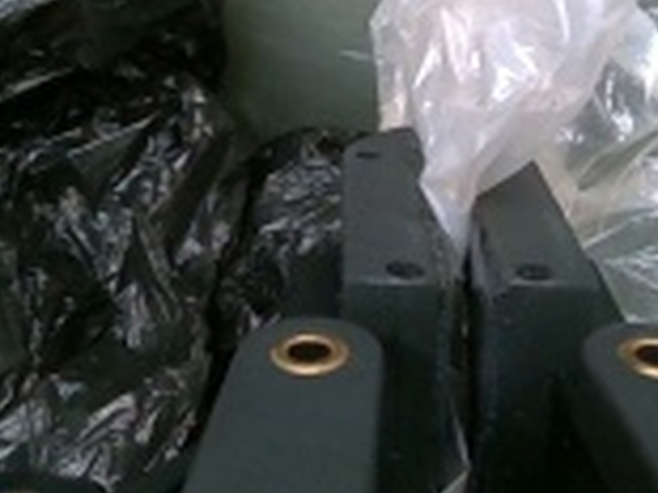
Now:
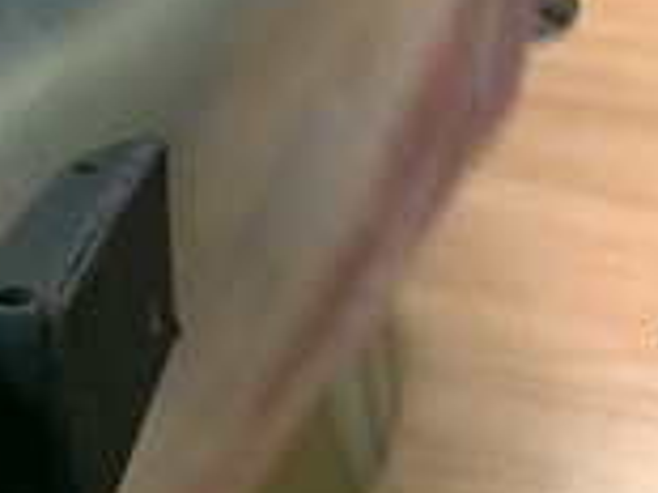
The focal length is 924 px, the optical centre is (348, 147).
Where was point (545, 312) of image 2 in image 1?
hidden
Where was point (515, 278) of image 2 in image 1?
hidden
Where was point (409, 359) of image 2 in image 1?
hidden
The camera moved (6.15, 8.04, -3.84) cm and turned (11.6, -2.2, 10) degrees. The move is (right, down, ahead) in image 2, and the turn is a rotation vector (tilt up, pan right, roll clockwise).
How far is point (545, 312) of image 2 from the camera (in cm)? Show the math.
Match in image 1: hidden, so can't triangulate
Depth ≈ 29.6 cm
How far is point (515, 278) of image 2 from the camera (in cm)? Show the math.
Match in image 1: hidden, so can't triangulate
Depth ≈ 30.7 cm
